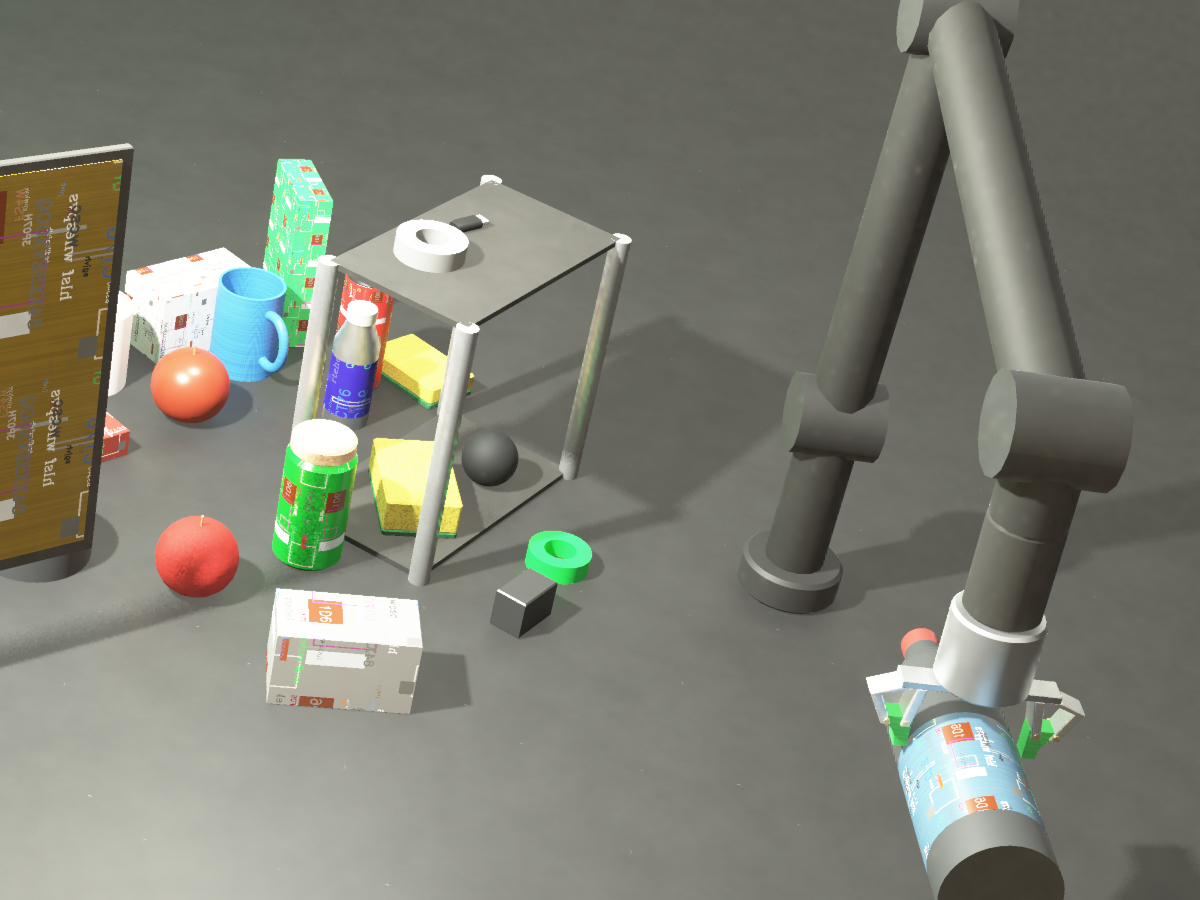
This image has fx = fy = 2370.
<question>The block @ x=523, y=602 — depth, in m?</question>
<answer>2.15 meters</answer>
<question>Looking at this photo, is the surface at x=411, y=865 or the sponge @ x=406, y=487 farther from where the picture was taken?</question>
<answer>the sponge @ x=406, y=487</answer>
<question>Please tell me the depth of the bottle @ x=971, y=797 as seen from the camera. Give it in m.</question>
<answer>1.65 meters</answer>
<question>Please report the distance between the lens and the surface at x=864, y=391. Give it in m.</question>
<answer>2.18 meters</answer>
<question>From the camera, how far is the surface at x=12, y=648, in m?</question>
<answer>2.01 meters</answer>
